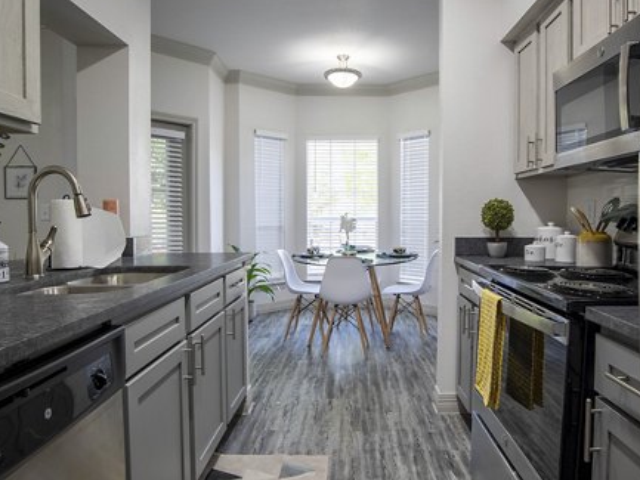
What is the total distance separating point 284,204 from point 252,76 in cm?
155

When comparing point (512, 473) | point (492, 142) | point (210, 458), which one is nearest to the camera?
point (512, 473)

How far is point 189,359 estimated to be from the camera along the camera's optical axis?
187cm

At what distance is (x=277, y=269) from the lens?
595 centimetres

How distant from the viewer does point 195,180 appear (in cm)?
495

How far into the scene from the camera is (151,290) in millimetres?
1497

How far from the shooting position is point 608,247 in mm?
2120

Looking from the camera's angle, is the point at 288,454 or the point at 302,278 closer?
the point at 288,454

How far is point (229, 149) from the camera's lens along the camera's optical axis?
18.3 ft

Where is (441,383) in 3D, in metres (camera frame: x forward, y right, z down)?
(2.89, 0.74, 0.87)

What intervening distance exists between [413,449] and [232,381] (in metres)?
0.98

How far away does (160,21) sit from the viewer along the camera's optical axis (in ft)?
13.8

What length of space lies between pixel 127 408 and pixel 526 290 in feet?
4.14

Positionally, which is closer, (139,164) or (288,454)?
(288,454)

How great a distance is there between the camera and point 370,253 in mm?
4977

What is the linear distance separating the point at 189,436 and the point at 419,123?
466 cm

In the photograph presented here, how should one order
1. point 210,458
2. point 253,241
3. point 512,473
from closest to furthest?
1. point 512,473
2. point 210,458
3. point 253,241

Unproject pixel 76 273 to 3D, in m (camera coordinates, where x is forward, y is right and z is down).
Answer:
(2.02, -0.98, 0.14)

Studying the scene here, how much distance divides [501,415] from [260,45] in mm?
4119

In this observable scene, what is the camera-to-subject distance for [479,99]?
2.83 metres

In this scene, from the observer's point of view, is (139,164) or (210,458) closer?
(210,458)

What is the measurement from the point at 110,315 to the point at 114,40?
2150mm

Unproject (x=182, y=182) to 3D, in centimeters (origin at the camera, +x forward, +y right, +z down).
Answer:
(499, -138, -58)
